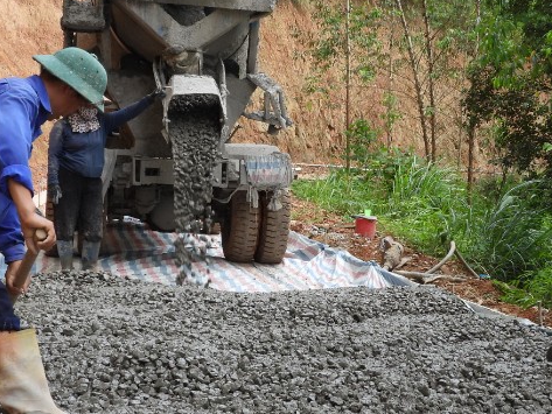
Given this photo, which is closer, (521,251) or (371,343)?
(371,343)

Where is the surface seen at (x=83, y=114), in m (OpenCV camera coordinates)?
(-1.28, -0.62, 5.30)

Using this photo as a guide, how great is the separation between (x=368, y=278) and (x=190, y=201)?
1.48 metres

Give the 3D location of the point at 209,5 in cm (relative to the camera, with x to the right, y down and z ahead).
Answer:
(-49, -149, 576)

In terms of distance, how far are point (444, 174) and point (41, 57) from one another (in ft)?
25.8

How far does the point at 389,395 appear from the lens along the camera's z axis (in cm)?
327

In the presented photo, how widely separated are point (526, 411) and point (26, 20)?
12.9 meters

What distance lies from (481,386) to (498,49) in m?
4.13

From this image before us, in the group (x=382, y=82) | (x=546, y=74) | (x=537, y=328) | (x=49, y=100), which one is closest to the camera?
(x=49, y=100)

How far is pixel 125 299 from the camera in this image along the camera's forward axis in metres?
4.81

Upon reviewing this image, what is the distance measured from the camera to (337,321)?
4408mm

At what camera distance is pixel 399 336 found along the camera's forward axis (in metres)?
4.06

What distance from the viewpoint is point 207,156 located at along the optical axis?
18.3ft

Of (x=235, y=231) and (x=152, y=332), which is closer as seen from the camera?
(x=152, y=332)

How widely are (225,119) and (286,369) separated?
2706mm

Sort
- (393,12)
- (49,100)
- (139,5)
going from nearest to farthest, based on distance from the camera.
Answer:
1. (49,100)
2. (139,5)
3. (393,12)

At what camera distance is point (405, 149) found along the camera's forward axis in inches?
782

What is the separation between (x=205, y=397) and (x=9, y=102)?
1.39m

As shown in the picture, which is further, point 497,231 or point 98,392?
point 497,231

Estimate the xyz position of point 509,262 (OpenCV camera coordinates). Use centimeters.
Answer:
(199, 48, 647)

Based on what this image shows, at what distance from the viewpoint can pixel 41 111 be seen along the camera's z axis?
2955 mm

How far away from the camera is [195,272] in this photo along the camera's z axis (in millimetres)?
5985

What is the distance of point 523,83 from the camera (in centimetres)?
705
